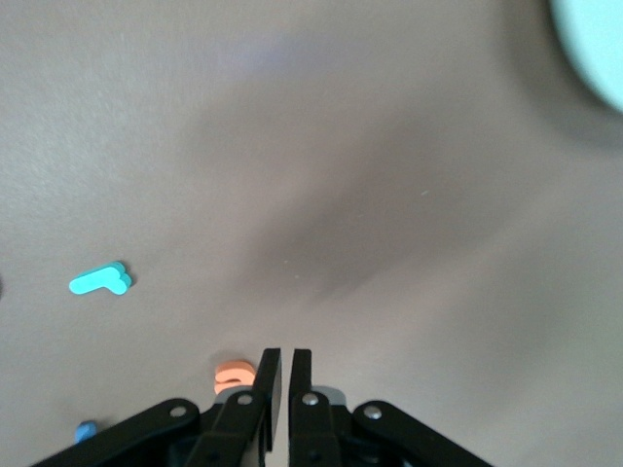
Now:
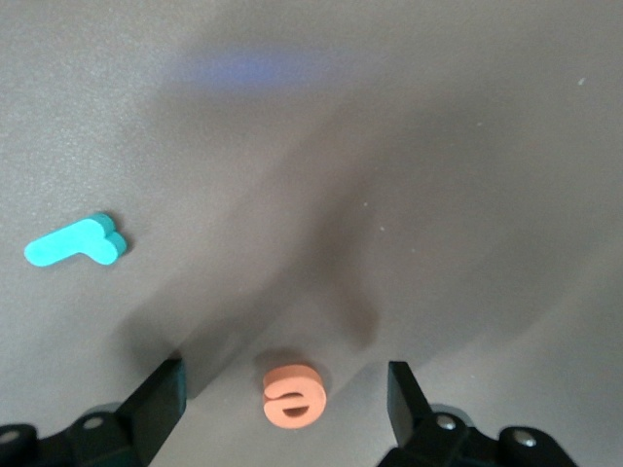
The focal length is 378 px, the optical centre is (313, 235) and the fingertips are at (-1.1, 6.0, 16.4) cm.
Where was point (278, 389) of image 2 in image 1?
[224, 376]
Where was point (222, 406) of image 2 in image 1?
[186, 387]
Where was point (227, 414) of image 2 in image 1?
[190, 393]
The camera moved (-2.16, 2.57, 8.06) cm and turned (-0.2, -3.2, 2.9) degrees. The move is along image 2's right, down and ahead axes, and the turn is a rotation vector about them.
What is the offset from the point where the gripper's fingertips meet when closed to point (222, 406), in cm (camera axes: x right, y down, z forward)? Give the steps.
Match in image 1: (186, 387)
Lens distortion: small
With the camera's turn undone = (186, 387) rotated by (0.2, 3.2, -2.9) degrees = (217, 389)
Disparity in y = 389 − 406 = -17 px
Pixels from centre = 389 − 235 = 154 px
Depth = (focal length × move down − pixels from centre × move ahead) ÷ disparity = (378 × 2.57 − 154 × 8.06) ÷ (-17) = (971.46 − 1241.24) ÷ (-17) = -269.78 ÷ (-17) = 15.9 cm
Right of the camera = (x − centre x) × depth ÷ focal length = (222 − 313) × 15.9 ÷ 378 = -3.8 cm
Down from the camera = (y − centre y) × depth ÷ focal length = (406 − 235) × 15.9 ÷ 378 = 7.2 cm
From the fingertips = (right, down, depth) − fingertips = (-3.8, 7.2, 15.9) − (-1.1, 6.0, 16.4) = (-2.7, 1.2, -0.5) cm
Between the fingers? maybe
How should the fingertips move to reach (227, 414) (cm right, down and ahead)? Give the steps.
Match in image 1: (190, 393)
Lens distortion: small
With the camera's turn undone = (190, 393) rotated by (0.2, 3.2, -2.9) degrees = (221, 394)
Disparity in y = 394 − 414 = -20 px
Pixels from centre = 394 − 235 = 159 px
Depth = (focal length × move down − pixels from centre × move ahead) ÷ disparity = (378 × 2.57 − 159 × 8.06) ÷ (-20) = (971.46 − 1281.54) ÷ (-20) = -310.08 ÷ (-20) = 15.5 cm
Right of the camera = (x − centre x) × depth ÷ focal length = (227 − 313) × 15.5 ÷ 378 = -3.5 cm
Down from the camera = (y − centre y) × depth ÷ focal length = (414 − 235) × 15.5 ÷ 378 = 7.3 cm
From the fingertips = (right, down, depth) − fingertips = (-3.5, 7.3, 15.5) − (-1.1, 6.0, 16.4) = (-2.4, 1.3, -0.9) cm
Between the fingers? maybe
